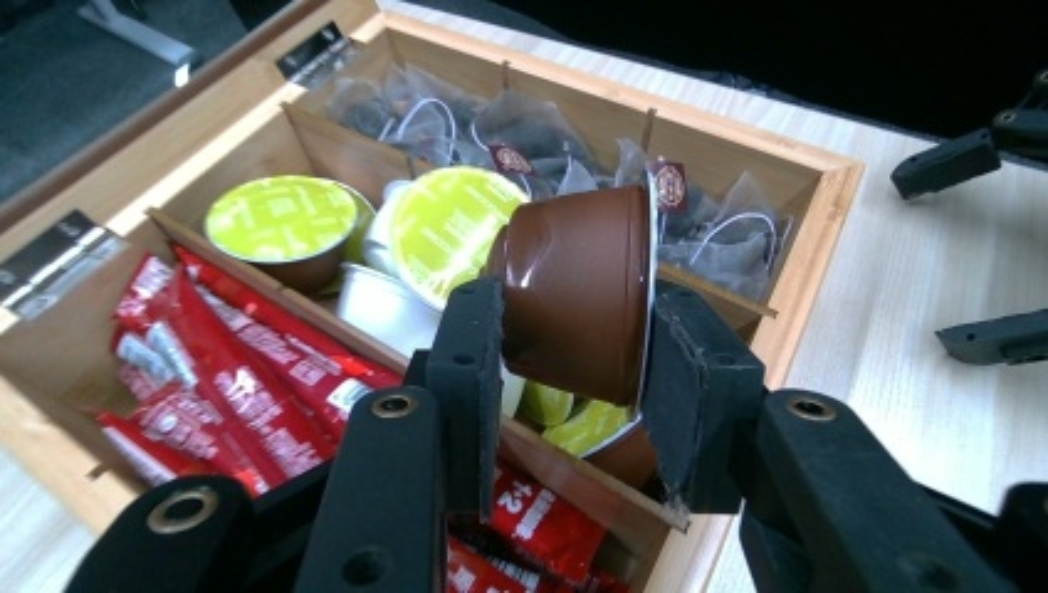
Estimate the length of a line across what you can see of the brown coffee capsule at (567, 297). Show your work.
Actual span ≈ 4.1 cm
Endpoints: (567, 196), (567, 389)
Apparent span = 389 - 196 = 193 px
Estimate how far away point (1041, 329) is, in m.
0.196
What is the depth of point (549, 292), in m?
0.105
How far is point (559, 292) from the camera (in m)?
0.103
